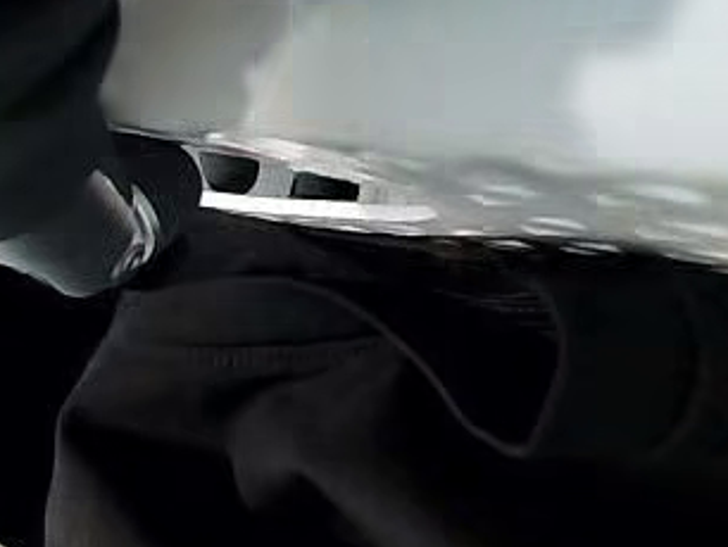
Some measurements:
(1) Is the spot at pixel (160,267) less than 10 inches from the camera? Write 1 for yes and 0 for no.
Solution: 1
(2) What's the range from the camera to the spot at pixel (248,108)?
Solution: Close to 3.7 inches.
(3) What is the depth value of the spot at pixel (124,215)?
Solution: About 4.2 inches from the camera.
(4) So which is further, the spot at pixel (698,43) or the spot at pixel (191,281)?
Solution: Farther: the spot at pixel (191,281)
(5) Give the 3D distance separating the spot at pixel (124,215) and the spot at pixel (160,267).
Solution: Close to 1.5 inches.
